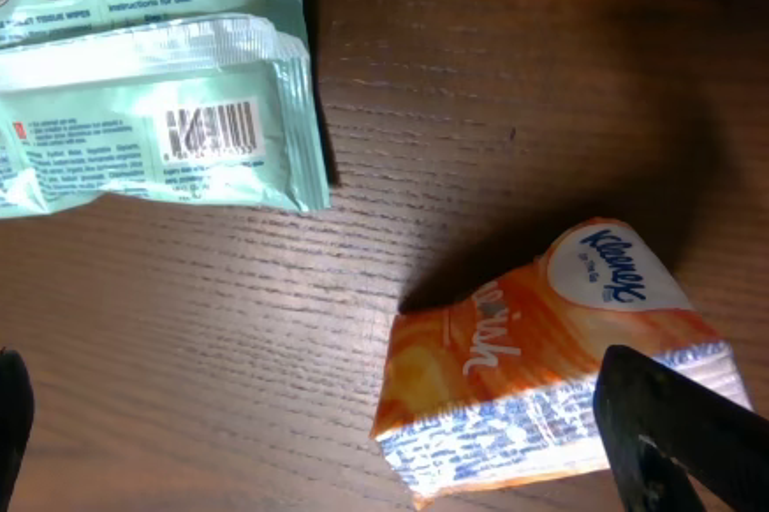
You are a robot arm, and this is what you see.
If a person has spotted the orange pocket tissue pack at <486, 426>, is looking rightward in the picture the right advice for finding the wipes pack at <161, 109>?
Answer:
no
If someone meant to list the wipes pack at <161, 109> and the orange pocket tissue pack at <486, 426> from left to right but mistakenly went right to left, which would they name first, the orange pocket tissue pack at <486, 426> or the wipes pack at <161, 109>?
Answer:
the orange pocket tissue pack
